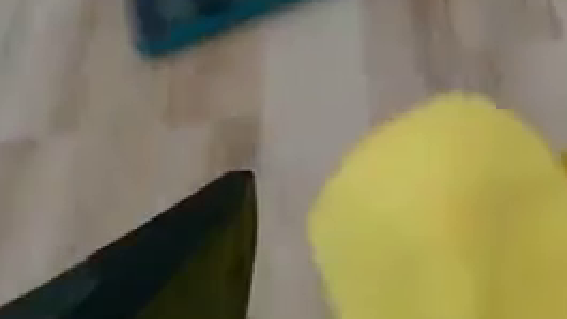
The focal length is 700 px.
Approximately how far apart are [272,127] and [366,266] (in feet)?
0.294

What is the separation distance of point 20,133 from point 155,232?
0.275 m

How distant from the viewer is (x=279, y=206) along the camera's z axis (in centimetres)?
28.1

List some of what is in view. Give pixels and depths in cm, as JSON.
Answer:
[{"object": "microfiber cloth", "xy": [484, 257], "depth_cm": 22.0}]

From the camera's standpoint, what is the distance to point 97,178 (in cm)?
31.3

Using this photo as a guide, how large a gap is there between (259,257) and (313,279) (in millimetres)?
23

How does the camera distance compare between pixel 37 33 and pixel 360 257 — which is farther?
pixel 37 33

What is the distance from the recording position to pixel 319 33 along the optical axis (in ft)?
1.054

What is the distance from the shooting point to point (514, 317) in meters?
0.216

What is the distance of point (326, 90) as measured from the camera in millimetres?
304

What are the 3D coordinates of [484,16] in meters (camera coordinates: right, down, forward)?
(0.091, -0.064, 0.300)

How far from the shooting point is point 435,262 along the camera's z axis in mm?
222

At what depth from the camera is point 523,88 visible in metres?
0.275

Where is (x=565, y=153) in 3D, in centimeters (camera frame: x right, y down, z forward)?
(10.8, -0.2, 25.6)

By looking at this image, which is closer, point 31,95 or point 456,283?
point 456,283

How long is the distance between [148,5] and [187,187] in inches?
4.28

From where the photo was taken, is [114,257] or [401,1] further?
[401,1]

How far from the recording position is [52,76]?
13.89 inches
